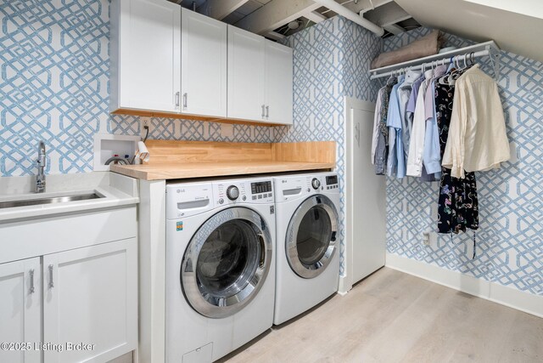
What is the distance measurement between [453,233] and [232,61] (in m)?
2.29

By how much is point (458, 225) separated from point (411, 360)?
1059 millimetres

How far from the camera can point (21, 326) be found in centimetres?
123

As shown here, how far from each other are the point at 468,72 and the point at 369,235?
1.55 meters

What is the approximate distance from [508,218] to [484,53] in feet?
4.18

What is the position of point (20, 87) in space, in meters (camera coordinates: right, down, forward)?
(-1.53, -0.57, 1.69)

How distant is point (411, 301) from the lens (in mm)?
2254

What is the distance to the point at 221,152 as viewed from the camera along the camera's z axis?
8.45 ft

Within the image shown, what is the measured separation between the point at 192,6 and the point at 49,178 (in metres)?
1.82

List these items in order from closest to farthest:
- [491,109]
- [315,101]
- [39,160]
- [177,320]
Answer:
[177,320] < [39,160] < [491,109] < [315,101]

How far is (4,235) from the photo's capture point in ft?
3.83

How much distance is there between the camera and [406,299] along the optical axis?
2279 mm

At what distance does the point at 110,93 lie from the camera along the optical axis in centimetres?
198

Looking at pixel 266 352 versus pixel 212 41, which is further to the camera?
pixel 212 41

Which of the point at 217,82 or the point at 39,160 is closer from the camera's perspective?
the point at 39,160

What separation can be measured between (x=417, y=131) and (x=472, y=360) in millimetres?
1503

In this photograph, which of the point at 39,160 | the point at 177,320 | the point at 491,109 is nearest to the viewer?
the point at 177,320

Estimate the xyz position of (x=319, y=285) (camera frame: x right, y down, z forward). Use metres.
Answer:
(0.37, 0.80, 2.15)

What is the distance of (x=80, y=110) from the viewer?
1888 mm

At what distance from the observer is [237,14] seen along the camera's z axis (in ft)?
8.61

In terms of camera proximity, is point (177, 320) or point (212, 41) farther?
point (212, 41)

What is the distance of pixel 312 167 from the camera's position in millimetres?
2248

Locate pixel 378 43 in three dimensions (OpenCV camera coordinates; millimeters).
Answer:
(1097, -1405, 2830)
